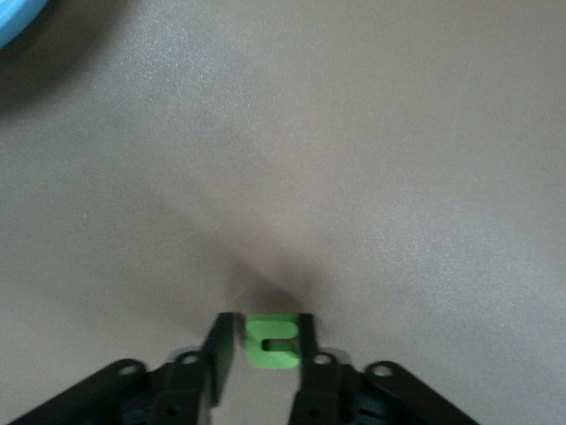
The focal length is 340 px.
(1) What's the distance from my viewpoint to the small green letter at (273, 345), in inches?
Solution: 6
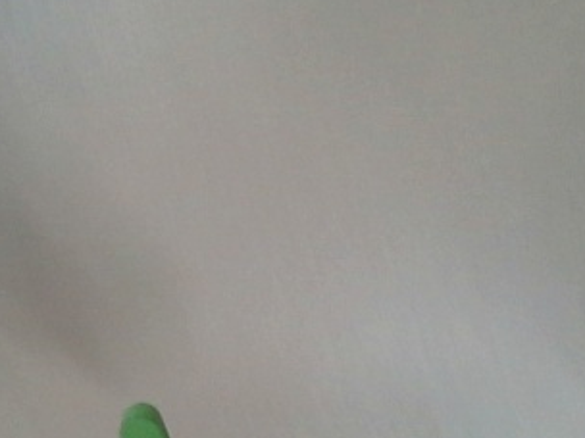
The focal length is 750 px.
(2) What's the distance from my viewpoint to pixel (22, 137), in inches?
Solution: 9
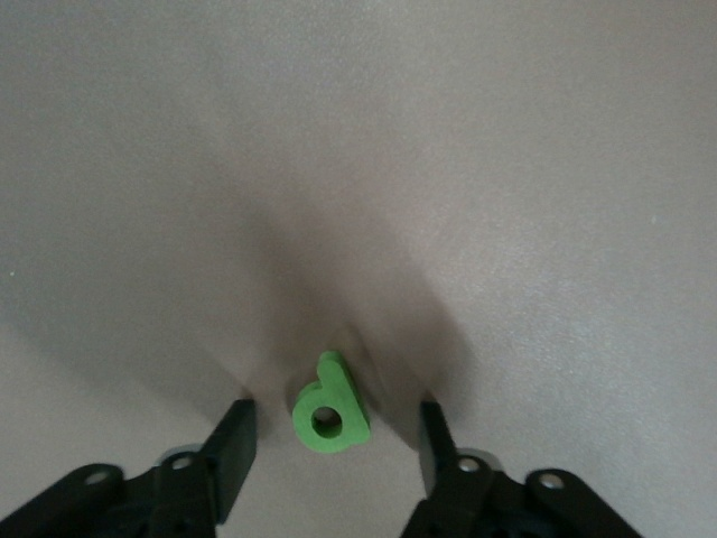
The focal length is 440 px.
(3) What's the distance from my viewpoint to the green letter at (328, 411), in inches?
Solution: 6
